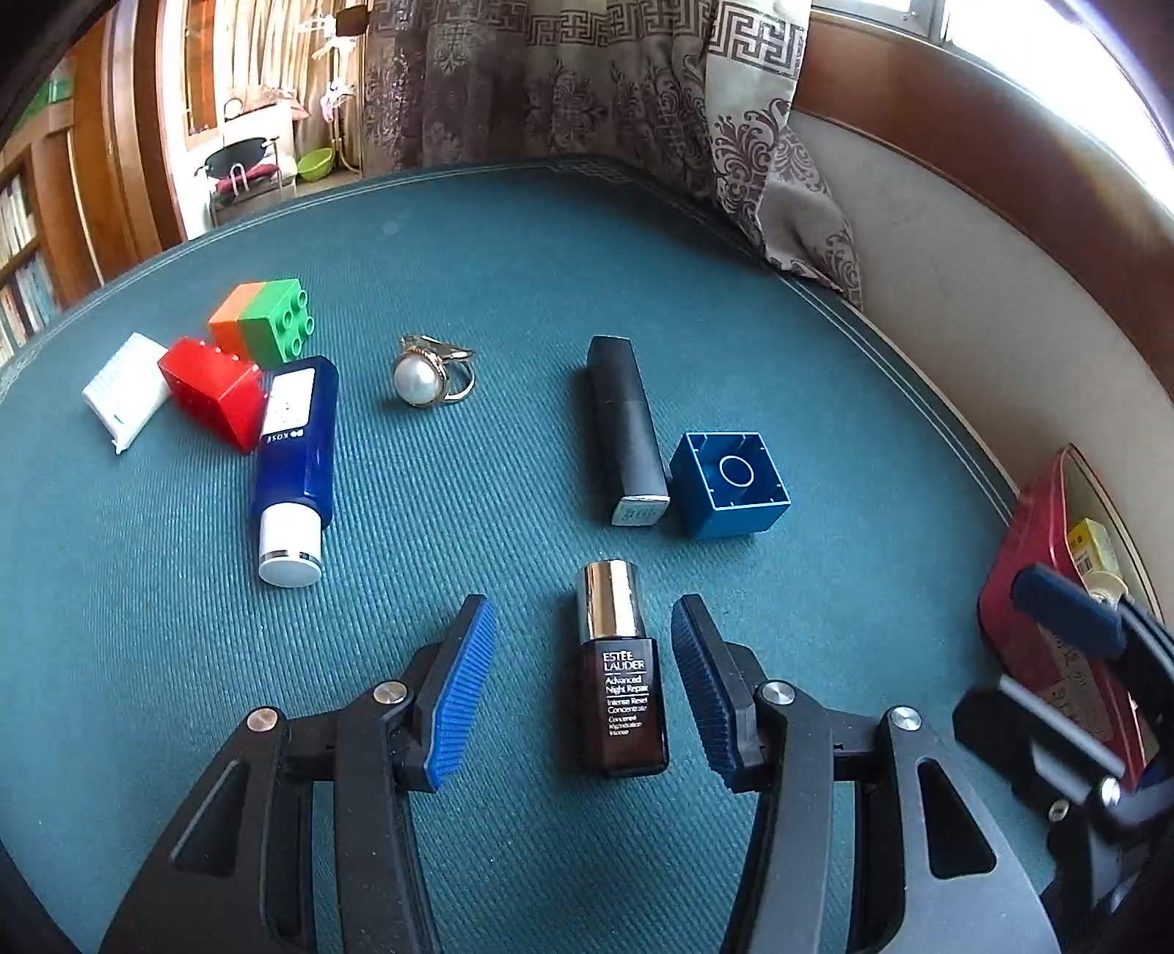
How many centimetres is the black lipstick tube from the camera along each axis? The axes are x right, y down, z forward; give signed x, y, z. (1.7, -2.2, 15.3)
